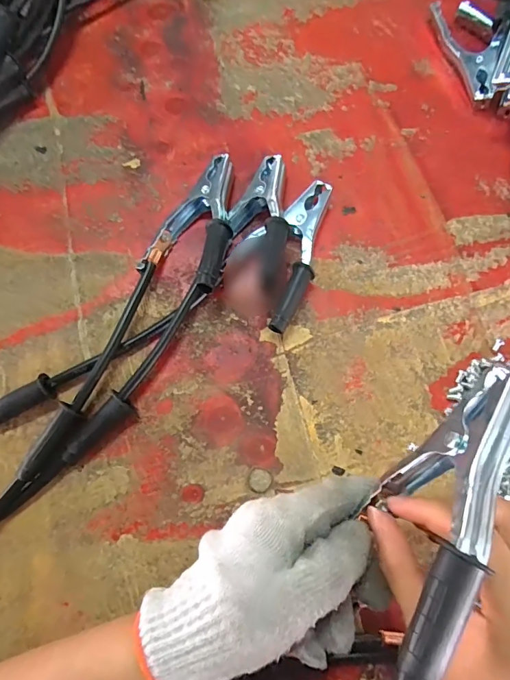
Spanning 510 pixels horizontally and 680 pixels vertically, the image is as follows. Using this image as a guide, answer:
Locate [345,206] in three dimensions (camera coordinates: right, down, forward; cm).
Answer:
(8.7, -12.9, 39.5)

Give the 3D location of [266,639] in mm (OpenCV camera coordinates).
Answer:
(6, 139, 190)

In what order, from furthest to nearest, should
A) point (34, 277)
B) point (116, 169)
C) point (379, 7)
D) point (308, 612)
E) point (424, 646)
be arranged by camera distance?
1. point (379, 7)
2. point (116, 169)
3. point (34, 277)
4. point (308, 612)
5. point (424, 646)

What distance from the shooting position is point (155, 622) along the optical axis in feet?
0.667

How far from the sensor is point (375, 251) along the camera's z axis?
382mm

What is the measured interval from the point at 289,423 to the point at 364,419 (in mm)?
62

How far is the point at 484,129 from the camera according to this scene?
0.428 metres

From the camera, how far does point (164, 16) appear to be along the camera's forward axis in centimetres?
46.7

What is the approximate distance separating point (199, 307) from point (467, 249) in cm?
25.5

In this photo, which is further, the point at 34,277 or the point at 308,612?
the point at 34,277

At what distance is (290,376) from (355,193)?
19.5 cm

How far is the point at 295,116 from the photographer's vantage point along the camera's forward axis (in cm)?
43.0

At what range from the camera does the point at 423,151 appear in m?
0.419

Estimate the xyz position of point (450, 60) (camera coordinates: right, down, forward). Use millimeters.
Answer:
(217, -310, 455)

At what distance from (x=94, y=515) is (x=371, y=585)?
0.671 feet

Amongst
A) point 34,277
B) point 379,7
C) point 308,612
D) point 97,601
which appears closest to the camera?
point 308,612

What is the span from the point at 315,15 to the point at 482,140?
0.787 feet

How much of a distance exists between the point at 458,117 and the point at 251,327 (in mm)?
321

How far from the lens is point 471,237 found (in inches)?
15.24

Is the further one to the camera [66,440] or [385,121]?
[385,121]

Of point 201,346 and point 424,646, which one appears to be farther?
point 201,346

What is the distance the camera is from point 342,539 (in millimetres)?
214

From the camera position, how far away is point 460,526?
0.172 m
